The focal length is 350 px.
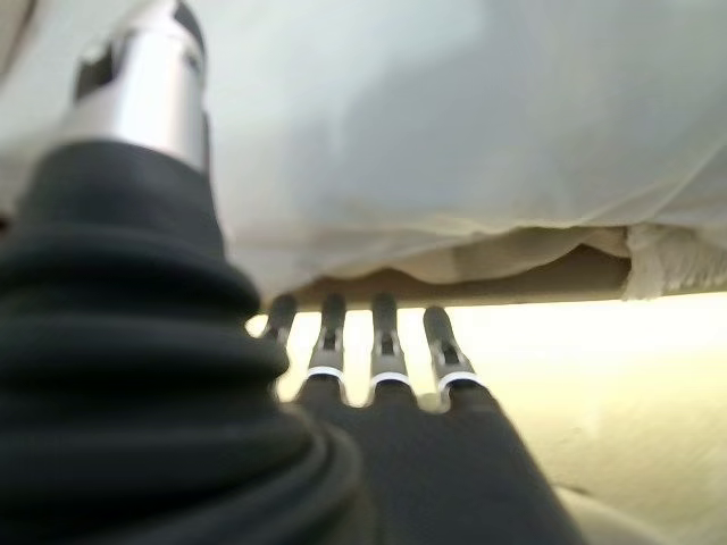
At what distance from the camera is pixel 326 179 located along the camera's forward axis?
0.701 ft

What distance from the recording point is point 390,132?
0.648 ft

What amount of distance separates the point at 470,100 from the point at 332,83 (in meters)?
0.077

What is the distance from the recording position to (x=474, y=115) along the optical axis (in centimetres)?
18.7

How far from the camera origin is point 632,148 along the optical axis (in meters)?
0.189

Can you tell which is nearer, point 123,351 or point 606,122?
point 123,351

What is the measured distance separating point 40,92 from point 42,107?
1.5cm

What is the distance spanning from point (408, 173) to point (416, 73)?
5.1 cm

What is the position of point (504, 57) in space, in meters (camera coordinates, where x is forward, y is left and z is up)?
(0.176, -0.083, 0.095)

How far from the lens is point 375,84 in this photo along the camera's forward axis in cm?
19.5

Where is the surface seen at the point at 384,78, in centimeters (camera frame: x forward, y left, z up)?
(19.3, -2.6, 9.4)

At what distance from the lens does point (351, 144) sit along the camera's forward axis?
0.205 metres

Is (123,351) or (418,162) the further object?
(418,162)

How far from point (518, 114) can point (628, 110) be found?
0.176 ft

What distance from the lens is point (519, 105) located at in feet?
0.600

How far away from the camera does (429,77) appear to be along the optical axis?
186 mm
